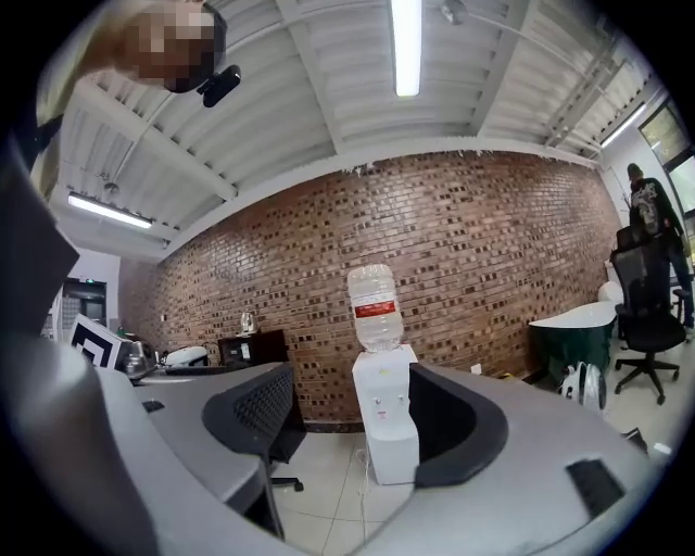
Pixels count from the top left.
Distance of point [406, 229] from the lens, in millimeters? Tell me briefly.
The camera sees point [406, 229] at a depth of 1297 mm.
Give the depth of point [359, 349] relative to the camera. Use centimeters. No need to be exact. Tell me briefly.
In camera coordinates, point [359, 349] has a depth of 125 cm.
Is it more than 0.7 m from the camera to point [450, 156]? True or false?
True
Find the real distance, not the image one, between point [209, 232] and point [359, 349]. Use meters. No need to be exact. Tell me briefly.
The distance of point [209, 232] from point [359, 349] is about 2.31 m.
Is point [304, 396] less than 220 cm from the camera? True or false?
True
